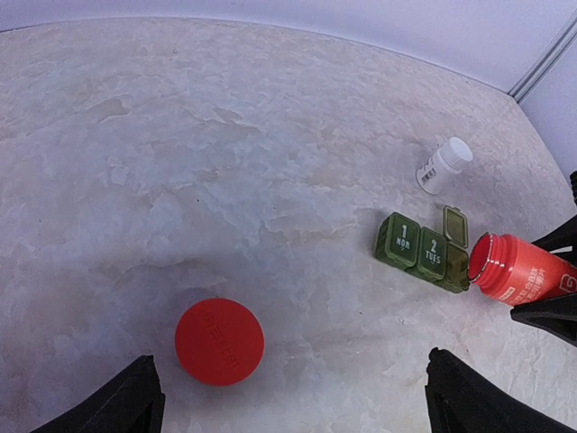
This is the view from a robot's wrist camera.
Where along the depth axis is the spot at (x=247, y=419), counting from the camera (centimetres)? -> Depth: 16.3cm.
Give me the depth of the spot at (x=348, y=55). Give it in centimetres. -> It's 40.6cm away.
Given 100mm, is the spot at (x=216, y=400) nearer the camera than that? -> No.
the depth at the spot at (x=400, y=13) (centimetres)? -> 43.5cm.
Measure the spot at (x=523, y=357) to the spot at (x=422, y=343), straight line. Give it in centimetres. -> About 14.1cm.
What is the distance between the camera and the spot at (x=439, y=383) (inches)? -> It's roughly 3.3in from the lens.
